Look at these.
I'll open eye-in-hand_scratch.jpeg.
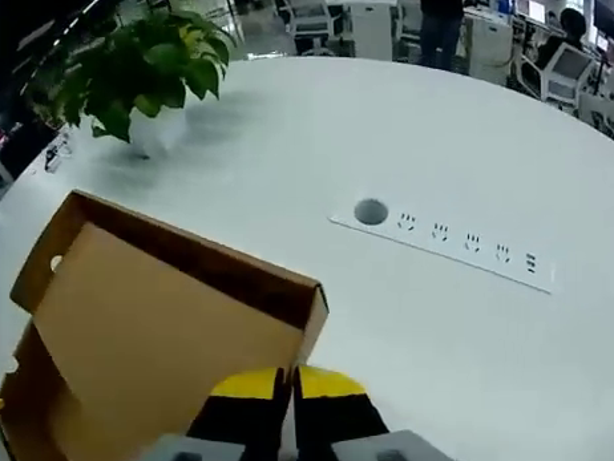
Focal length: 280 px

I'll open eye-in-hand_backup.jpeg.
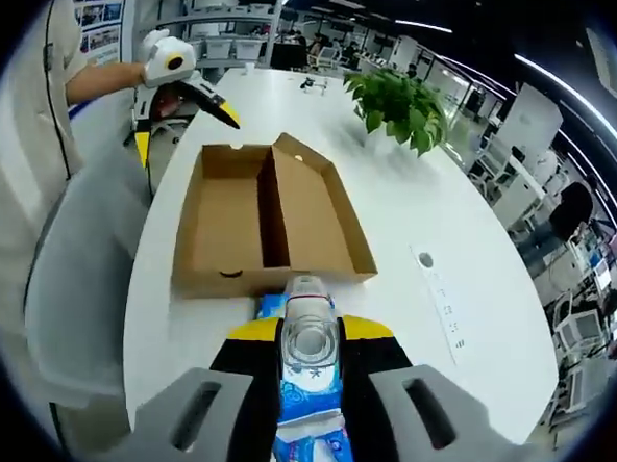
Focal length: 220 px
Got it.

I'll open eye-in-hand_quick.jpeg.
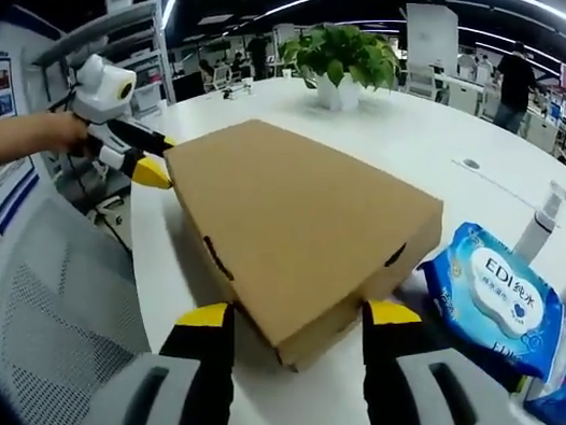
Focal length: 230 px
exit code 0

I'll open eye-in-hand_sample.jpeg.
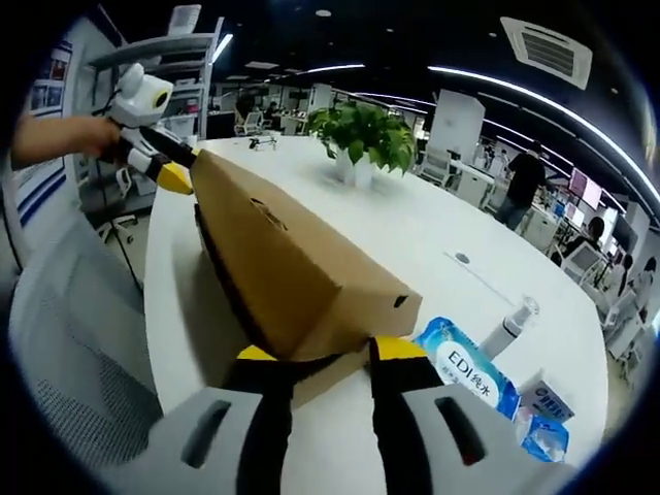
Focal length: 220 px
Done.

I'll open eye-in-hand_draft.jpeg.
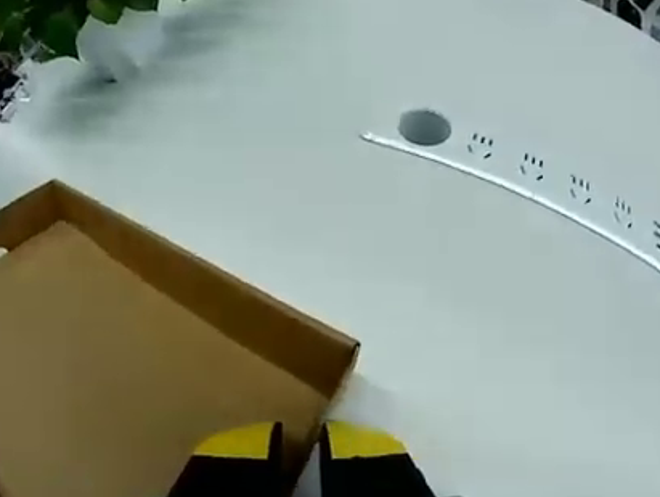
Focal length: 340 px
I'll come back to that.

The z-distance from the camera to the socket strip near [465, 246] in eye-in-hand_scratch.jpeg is 28.5 centimeters.
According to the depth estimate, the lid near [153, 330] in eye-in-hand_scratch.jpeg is 16.3 centimeters from the camera.
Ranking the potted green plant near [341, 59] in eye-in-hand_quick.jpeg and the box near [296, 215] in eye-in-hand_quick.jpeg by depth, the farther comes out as the potted green plant.
